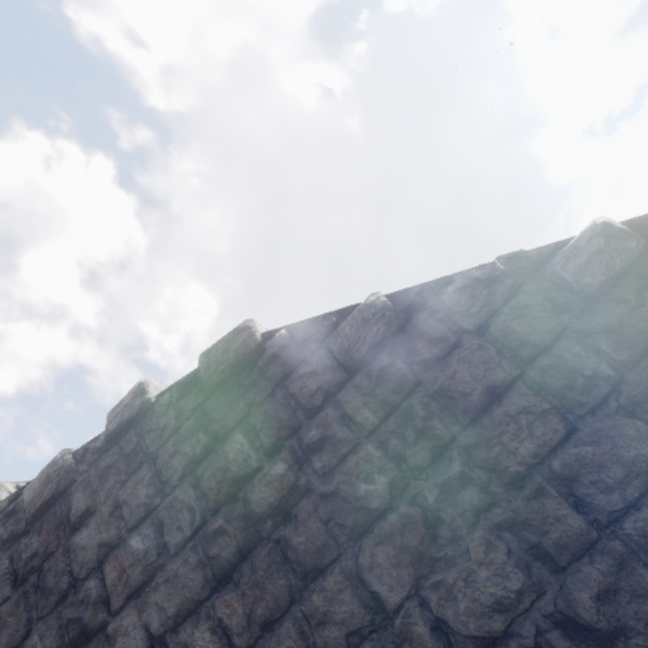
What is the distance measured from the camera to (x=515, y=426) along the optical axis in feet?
9.48

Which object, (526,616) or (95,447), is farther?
(95,447)

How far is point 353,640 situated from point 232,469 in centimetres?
158

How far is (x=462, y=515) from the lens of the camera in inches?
113

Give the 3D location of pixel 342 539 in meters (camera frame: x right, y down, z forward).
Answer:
(0.15, 1.52, 3.19)

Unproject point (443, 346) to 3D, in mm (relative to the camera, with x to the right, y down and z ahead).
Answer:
(964, 176, 3354)

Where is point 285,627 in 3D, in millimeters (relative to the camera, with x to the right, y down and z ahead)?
(-246, 2077, 3175)

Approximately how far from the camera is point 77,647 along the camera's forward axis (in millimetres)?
3998

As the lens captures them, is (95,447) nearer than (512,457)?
No

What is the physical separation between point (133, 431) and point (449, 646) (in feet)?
11.3

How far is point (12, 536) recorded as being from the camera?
16.3ft

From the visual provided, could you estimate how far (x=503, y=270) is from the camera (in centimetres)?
335

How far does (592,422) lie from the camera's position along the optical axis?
2674 mm

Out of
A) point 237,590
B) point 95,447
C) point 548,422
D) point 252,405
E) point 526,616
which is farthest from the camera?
point 95,447

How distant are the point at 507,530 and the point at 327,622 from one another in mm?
1356

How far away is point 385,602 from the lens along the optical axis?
2906mm

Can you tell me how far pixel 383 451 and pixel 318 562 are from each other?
2.89 feet

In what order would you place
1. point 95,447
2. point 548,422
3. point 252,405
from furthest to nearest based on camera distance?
point 95,447 > point 252,405 > point 548,422

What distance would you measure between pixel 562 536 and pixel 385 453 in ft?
4.06

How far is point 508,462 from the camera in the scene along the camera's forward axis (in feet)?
9.29

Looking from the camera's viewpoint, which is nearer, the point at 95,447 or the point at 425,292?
the point at 425,292

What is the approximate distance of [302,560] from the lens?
3.28 metres

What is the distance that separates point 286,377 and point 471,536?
1954 millimetres
